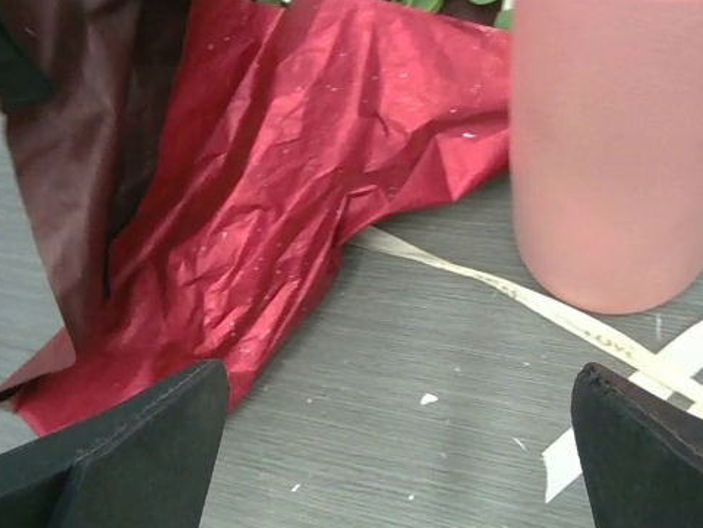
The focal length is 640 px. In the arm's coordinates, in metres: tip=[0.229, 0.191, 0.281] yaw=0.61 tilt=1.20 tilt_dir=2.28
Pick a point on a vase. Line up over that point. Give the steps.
Vase: at (667, 24)
Spot straight below the gripper: (502, 458)
Offset right in the picture ≈ 0.072 m
Offset up in the picture ≈ 0.090 m
Picture right, in the arm's axes = (cos(yaw), sin(yaw)) = (cos(0.61), sin(0.61)) = (0.820, 0.573)
Picture up, in the arm's axes = (-sin(yaw), cos(yaw)) = (-0.573, 0.820)
Move = offset right × picture right + offset up × picture up = 0.072 × (0.820, 0.573) + 0.090 × (-0.573, 0.820) = (0.007, 0.115) m
Goal = tip + move = (0.229, 0.191) + (0.007, 0.115) = (0.236, 0.306) m
Distance to move = √(0.007² + 0.115²) = 0.115 m
Lined up before the move (within 0.02 m)? 0.115 ≥ 0.02, so no
